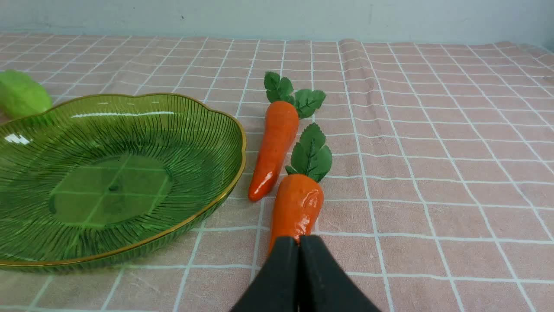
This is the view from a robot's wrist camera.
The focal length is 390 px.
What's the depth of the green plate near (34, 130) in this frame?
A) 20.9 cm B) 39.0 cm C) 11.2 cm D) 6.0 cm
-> B)
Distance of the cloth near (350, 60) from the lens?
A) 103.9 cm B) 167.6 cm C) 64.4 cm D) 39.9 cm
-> C)
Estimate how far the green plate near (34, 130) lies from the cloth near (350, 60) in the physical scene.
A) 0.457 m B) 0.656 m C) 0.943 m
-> A)
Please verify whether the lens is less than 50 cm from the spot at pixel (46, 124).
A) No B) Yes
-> B)
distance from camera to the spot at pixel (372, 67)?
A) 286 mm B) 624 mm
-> B)
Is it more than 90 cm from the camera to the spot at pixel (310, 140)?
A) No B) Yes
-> A)
